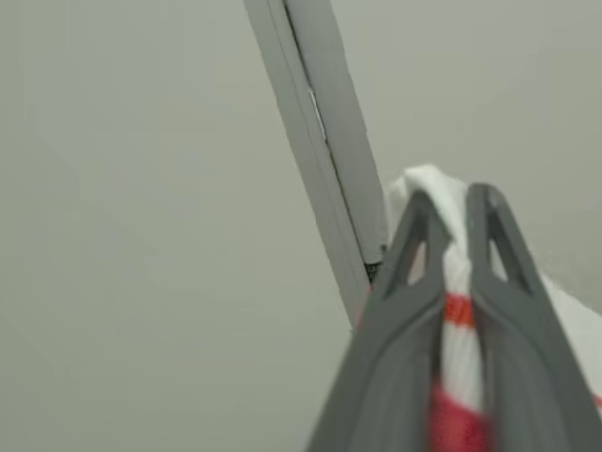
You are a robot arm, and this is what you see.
Query: I'm checking: the point at <399, 119> further than 0.2m from the camera? Write 1 for yes and 0 for no.
Result: 1
Query: Let me know whether the point at <280, 256> is farther from the camera than 0.3m. Write 1 for yes and 0 for no.
Result: 1
Query: How much distance separates the camera from the point at <288, 10>, in m? No need to be exact. Number only.
Result: 0.51
Query: Is the point at <365, 132> farther from the camera than the point at <56, 32>, or is it the other way around?
Result: point at <365, 132>
Query: Report the depth value at the point at <223, 24>. I need it in m. No need to be exact. Number only.
Result: 0.50
Query: Tell me the distance between the point at <59, 257> and the point at <280, 256>. I need it in m. No need to be exact. Number only.
Result: 0.16
Query: How far is the point at <59, 257> from where the picture was taken, in m? No need to be exact. Number only.
Result: 0.52
